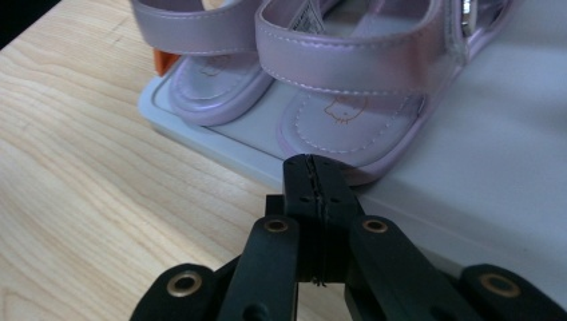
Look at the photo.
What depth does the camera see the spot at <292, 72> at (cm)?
9.7
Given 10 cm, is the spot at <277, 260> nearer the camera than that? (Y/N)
Y.
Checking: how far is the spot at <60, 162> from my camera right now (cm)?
18.7
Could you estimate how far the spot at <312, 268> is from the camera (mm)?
81
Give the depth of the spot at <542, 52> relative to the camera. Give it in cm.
12.0
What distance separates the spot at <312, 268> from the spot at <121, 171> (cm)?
13.6
